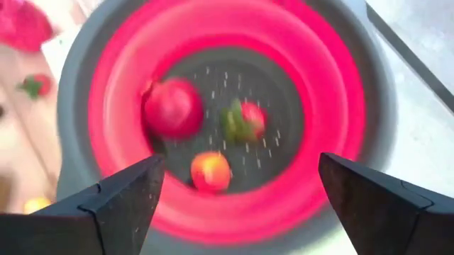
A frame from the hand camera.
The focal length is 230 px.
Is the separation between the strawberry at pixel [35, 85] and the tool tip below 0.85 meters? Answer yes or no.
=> Yes.
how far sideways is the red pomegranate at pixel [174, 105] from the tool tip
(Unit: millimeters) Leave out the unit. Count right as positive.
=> -50
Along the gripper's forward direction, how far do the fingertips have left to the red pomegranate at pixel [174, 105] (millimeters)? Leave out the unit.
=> 77
